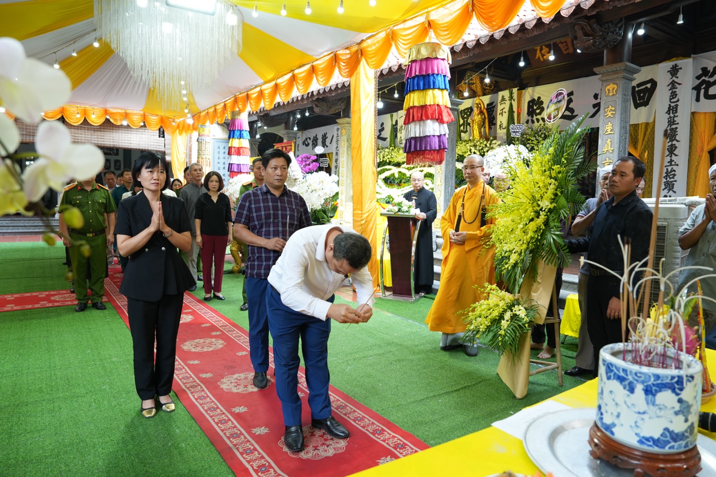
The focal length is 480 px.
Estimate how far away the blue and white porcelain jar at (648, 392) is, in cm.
76.0
